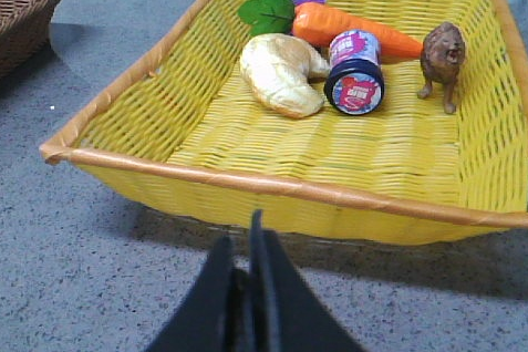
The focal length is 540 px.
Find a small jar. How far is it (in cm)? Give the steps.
Position in the image: (354, 89)
Edges: (330, 72), (381, 72)
Span in the image = 381 - 330 = 51 px
True span ≈ 4.1 cm
Depth = focal length * true span / span in the image = 540 * 4.1 / 51 = 43.4 cm
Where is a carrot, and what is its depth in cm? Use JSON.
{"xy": [318, 23], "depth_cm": 51.3}
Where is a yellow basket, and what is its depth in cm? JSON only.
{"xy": [177, 136], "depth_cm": 44.4}
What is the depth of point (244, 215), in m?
0.334
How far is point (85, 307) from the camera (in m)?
0.323
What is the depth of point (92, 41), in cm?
65.9
